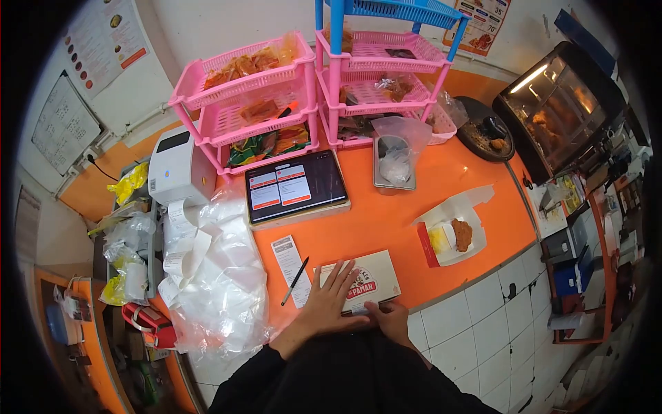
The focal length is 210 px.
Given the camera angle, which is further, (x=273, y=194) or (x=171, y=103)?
(x=273, y=194)

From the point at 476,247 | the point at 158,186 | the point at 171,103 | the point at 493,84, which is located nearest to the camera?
the point at 171,103

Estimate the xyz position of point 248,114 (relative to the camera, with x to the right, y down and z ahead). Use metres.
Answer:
(-0.234, -0.252, 0.494)

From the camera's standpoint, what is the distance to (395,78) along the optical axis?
52.1cm

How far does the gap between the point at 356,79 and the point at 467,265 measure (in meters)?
0.751

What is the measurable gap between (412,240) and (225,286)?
0.540 meters

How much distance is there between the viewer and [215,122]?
0.486 meters

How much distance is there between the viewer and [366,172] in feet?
2.047

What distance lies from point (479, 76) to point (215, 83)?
1.159m

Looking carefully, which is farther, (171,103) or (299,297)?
(299,297)

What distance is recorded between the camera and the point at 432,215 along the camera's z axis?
536mm

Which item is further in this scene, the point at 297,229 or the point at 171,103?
the point at 297,229

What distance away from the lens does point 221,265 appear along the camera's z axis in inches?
17.93

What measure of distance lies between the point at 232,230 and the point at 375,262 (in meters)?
0.368

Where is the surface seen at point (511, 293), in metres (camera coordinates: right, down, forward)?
(1.576, 0.764, 1.277)

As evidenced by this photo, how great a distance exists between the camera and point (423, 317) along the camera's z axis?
1190mm

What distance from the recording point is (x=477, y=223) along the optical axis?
20.11 inches

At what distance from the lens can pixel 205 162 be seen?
51.7 centimetres

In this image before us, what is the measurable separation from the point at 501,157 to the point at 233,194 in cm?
94.7

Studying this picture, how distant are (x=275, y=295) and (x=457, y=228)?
51.4 cm

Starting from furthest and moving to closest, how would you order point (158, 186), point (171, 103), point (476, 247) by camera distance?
point (476, 247), point (158, 186), point (171, 103)

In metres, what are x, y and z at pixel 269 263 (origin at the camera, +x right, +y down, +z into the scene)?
(-0.165, 0.138, 0.499)

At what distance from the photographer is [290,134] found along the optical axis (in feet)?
1.926
